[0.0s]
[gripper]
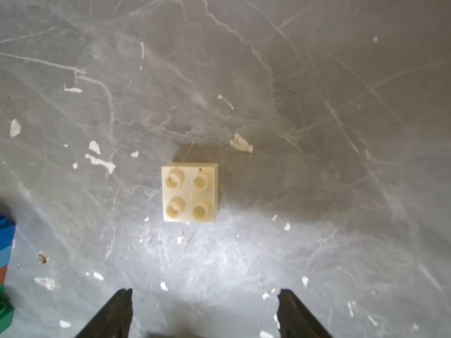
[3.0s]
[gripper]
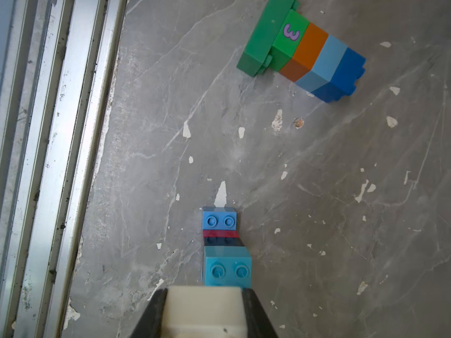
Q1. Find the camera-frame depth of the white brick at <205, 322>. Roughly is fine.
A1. 7 cm.

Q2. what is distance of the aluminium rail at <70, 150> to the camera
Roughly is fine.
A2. 20 cm.

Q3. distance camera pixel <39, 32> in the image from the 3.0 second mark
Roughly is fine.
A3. 19 cm.

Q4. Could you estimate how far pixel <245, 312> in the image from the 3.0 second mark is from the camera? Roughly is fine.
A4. 8 cm.

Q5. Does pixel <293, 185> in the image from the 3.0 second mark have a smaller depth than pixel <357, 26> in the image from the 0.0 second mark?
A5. No.

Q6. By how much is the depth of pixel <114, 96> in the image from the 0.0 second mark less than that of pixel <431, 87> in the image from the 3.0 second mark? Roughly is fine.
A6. 12 cm.

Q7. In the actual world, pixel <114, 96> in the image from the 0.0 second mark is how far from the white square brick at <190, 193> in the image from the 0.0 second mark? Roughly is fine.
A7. 8 cm.

